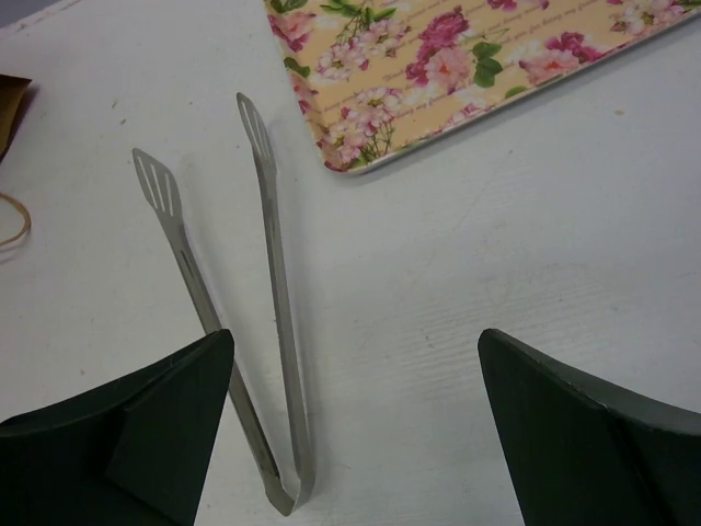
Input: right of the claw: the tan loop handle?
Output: No.
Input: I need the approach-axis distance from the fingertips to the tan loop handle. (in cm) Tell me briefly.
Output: 22.3 centimeters forward.
